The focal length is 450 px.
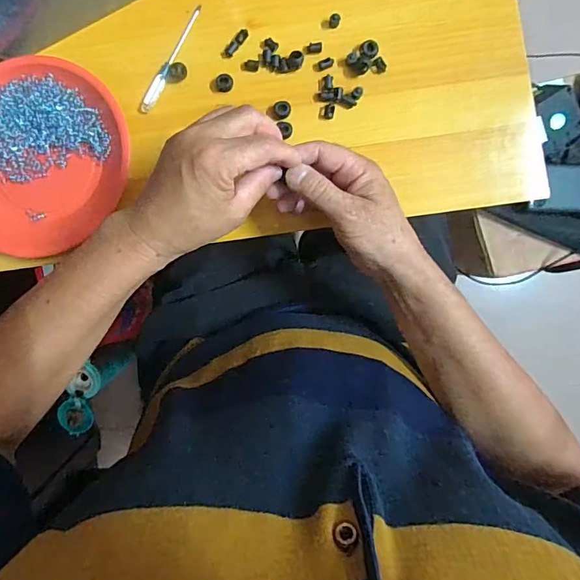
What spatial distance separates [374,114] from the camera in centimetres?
42.8

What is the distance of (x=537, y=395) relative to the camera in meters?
0.394

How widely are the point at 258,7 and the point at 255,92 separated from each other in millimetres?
89

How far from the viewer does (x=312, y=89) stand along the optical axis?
42.3 centimetres

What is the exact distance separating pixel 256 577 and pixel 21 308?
233mm

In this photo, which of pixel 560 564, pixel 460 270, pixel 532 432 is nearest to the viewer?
pixel 560 564

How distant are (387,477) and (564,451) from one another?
0.635ft

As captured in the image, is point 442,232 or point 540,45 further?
point 540,45

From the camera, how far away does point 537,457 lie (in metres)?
0.397

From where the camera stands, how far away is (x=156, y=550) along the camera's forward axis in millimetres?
218

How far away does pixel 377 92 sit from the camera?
42.7 centimetres

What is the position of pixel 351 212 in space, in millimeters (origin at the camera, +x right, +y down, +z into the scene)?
(45, -61, 343)

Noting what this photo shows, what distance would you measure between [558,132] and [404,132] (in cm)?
38.4

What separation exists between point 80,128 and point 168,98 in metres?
0.094

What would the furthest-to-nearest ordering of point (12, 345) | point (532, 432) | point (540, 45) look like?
point (540, 45)
point (532, 432)
point (12, 345)

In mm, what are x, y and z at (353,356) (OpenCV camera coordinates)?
(51, 51, 395)

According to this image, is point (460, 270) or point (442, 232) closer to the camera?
point (442, 232)

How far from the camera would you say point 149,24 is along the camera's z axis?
1.363 ft

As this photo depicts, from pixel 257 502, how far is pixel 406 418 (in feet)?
0.465

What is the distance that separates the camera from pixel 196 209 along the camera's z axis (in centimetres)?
29.7

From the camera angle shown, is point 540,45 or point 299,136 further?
point 540,45

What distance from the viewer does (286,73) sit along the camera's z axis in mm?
421

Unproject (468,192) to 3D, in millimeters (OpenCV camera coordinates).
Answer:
(172, -99, 450)
